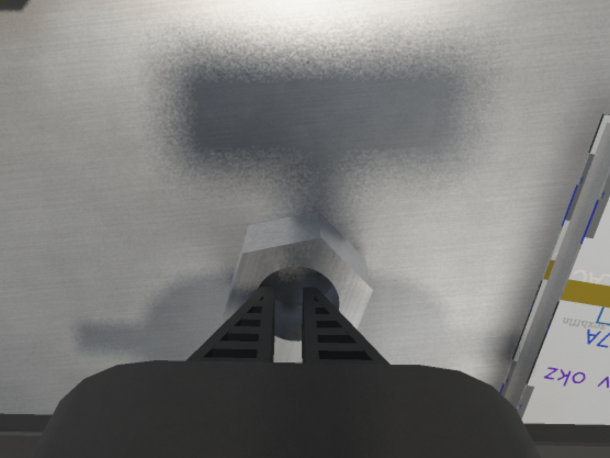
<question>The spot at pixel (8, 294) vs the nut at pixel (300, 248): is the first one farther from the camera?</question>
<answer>Yes</answer>
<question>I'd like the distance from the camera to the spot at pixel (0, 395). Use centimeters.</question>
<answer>Close to 20.4 cm.</answer>
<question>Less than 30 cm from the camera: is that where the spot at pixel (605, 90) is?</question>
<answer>Yes</answer>
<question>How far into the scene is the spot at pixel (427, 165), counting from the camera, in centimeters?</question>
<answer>Around 17.2 cm.</answer>
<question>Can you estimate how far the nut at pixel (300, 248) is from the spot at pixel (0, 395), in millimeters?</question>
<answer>I'd say 128 mm.</answer>
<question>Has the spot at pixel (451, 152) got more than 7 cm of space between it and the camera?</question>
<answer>Yes</answer>
